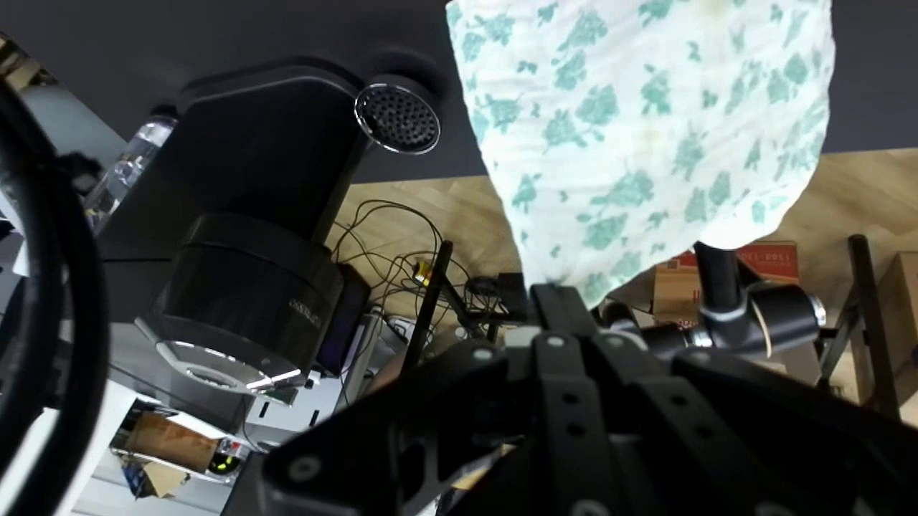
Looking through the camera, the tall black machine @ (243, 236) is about 412 mm away.
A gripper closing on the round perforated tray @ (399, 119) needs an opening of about 91 mm.
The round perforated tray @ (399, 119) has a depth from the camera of 535 mm.
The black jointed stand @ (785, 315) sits 302 mm from the camera.
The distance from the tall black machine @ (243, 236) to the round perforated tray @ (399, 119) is 206 mm.
